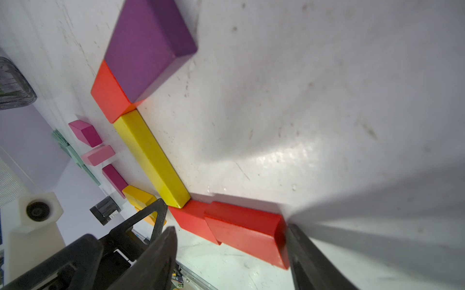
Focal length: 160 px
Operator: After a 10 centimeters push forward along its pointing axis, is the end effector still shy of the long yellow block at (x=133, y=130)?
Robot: No
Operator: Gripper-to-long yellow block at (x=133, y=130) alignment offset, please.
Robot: About 7.8 centimeters left and 3.7 centimeters up.
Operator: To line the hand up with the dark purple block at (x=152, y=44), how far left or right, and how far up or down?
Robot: Slide 3.3 centimeters left and 9.1 centimeters up.
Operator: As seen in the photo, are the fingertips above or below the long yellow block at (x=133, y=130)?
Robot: The fingertips appear below the long yellow block at (x=133, y=130) in the photo.
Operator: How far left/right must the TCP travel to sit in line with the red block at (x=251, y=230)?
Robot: 1.2 centimeters right, approximately.
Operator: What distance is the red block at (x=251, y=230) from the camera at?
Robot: I'd estimate 9.9 centimeters.
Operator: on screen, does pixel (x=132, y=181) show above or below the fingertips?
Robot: In the picture, pixel (x=132, y=181) is above the fingertips.
